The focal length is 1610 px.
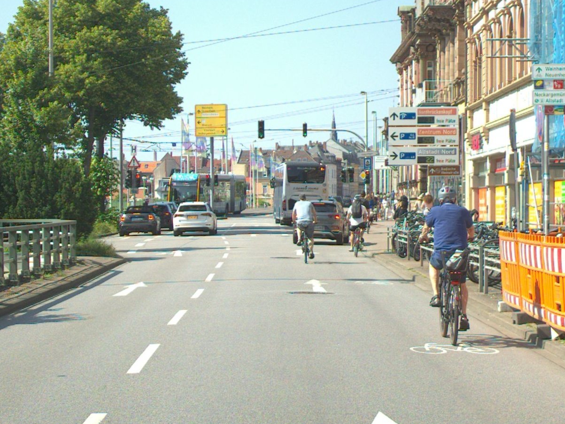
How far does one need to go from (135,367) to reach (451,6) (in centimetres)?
5572

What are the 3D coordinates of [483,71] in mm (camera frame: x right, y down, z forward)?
(7948, -5510, 63706)

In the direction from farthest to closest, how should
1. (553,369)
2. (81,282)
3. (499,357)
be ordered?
(81,282)
(499,357)
(553,369)

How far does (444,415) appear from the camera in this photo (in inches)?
477

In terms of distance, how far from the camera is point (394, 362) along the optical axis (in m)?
16.1

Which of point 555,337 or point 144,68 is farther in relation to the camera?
point 144,68

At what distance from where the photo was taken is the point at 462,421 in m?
11.7

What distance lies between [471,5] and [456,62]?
7116 mm

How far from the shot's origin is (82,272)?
116 feet

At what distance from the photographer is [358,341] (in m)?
18.4

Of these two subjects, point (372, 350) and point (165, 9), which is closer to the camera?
point (372, 350)

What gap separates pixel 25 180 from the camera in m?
45.0

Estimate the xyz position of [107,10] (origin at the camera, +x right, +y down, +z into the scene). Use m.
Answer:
(-7.80, -8.93, 71.79)

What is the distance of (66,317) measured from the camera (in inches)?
916

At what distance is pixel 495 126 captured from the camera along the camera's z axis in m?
59.7

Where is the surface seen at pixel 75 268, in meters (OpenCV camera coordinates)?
(-4.73, 1.28, 36.90)

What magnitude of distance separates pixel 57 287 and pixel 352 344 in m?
12.8

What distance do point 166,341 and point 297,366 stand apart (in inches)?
128

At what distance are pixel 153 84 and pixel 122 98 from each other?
1838mm

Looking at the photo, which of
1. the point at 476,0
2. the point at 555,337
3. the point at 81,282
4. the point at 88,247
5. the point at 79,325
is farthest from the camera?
the point at 476,0

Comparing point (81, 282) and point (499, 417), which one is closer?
point (499, 417)

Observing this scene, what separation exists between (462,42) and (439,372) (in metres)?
59.4

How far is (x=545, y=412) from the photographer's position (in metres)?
12.5
